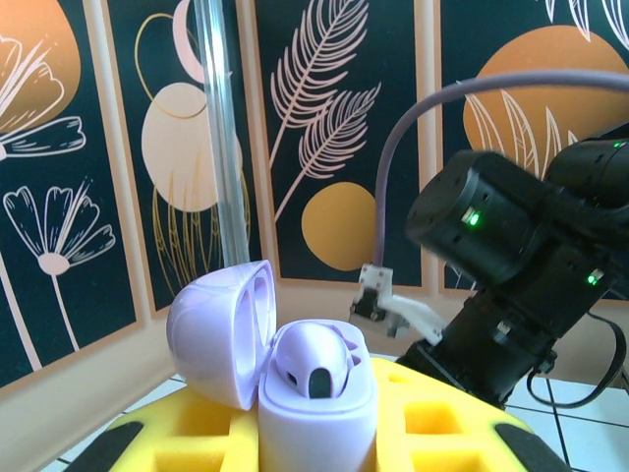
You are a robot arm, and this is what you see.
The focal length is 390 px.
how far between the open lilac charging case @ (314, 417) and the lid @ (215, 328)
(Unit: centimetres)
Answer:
about 2.1 centimeters
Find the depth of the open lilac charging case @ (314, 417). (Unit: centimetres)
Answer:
about 5.9 centimeters
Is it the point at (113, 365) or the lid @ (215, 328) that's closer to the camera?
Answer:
the lid @ (215, 328)
